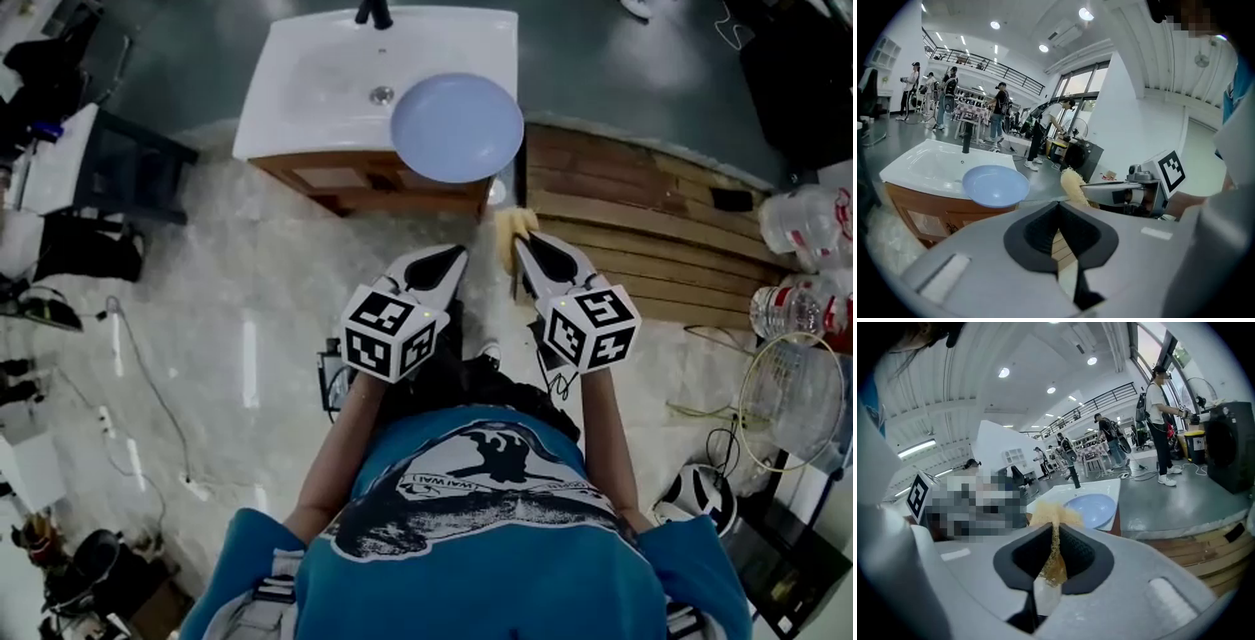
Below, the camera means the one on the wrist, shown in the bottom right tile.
(1) Which is further off, point (1129, 501) or the plate seen at (1088, 508)?
Solution: point (1129, 501)
(2) Does the sponge seen at (1051, 520) fall at a range of less than 0.14 meters from the camera? True or false?
Solution: true
(3) Could you tell me how far apart point (982, 449) and point (1107, 498) really are?
Solution: 3.572 meters
(4) Find the distance between point (1107, 498) and the camera.
Solution: 0.368 meters
